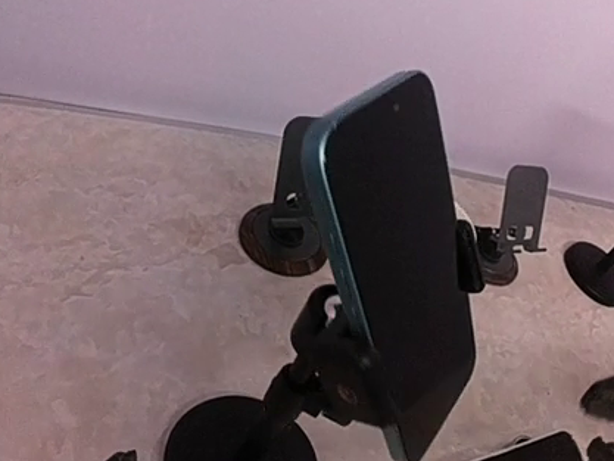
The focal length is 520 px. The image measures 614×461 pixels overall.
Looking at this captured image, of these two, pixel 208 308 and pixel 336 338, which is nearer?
pixel 336 338

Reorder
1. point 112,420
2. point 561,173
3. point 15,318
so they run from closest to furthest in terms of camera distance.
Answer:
1. point 112,420
2. point 15,318
3. point 561,173

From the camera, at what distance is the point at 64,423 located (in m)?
0.330

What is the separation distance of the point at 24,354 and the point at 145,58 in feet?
1.201

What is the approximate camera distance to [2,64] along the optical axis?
1.760ft

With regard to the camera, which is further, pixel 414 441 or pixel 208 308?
pixel 208 308

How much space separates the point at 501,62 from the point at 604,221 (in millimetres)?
364

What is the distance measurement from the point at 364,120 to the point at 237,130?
0.529 m

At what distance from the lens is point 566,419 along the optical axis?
1.537 feet

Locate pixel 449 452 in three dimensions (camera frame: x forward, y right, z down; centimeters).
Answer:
(40.8, 12.0, 19.2)

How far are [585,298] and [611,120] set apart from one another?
0.320 m

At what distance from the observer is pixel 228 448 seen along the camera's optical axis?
13.55 inches

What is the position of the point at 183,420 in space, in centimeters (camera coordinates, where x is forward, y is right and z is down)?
(35.3, -9.1, 13.6)

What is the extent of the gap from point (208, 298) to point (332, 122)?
33.4 cm

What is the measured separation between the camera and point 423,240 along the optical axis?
17.9 centimetres

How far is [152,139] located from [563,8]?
0.542 meters

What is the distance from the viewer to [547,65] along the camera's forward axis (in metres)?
0.645

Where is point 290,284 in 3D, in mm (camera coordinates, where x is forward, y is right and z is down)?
(490, -15, 51)

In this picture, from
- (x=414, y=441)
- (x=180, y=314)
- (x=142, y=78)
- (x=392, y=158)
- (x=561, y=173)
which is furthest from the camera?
(x=561, y=173)

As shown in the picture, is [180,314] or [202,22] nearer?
[180,314]

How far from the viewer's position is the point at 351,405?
18.5cm

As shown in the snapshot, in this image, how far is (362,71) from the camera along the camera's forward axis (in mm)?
627

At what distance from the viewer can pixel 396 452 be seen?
19.5 cm
